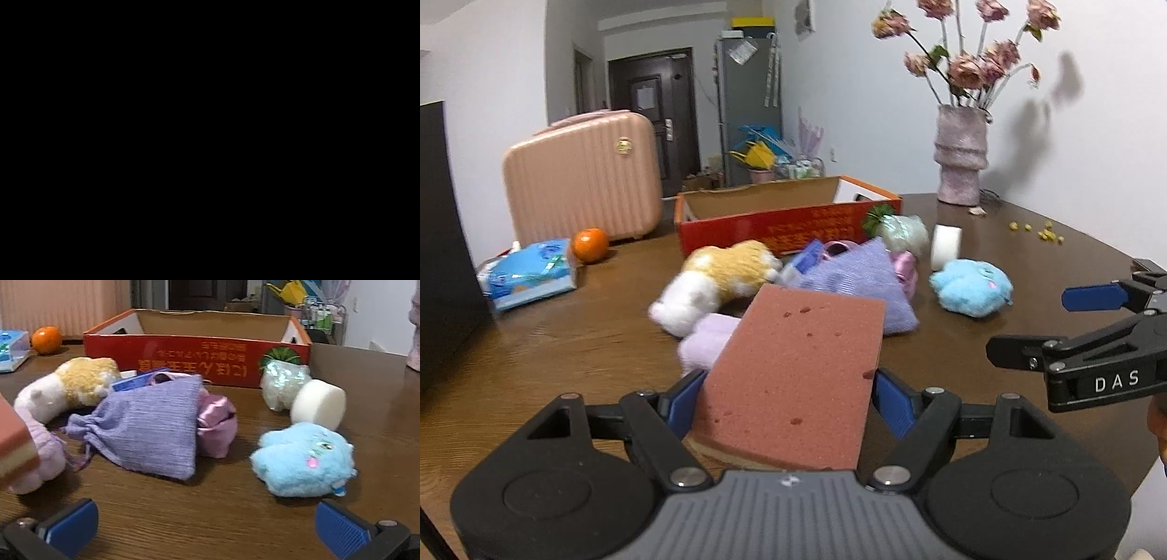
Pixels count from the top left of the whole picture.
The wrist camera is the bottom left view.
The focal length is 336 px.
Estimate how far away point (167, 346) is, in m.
0.451
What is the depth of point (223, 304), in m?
4.781
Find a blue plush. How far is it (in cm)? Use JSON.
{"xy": [304, 460], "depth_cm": 25.5}
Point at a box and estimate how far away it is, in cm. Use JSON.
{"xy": [197, 356], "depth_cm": 45.2}
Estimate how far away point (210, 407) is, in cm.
29.9
